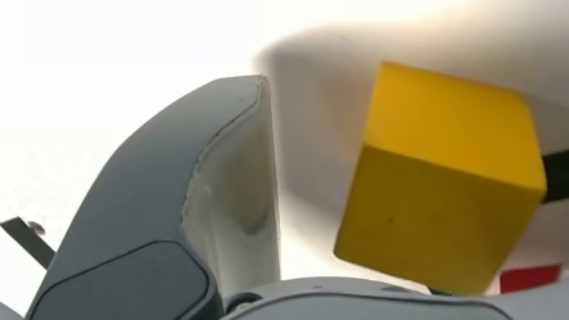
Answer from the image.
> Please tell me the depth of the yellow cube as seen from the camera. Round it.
11 cm
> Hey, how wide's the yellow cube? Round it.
4 cm
